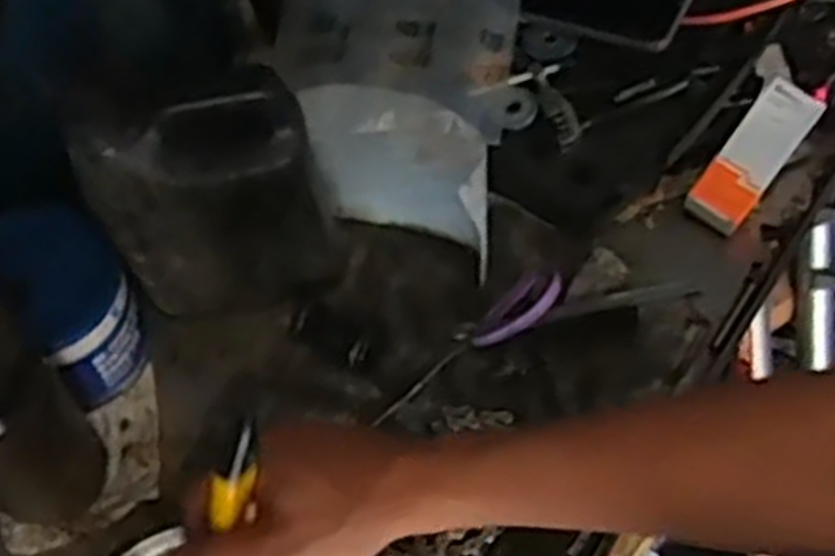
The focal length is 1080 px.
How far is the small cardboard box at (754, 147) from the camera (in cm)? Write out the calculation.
Opposite edges: (801, 89), (706, 225)
Actual size ≈ 11.3 cm
Size in pixels = √((801 − 706)² + (225 − 89)²) = 166 px
Distance from the camera = focal length × actual size ÷ size in pixels = 1080 × 11.3 ÷ 166 = 73.5 cm
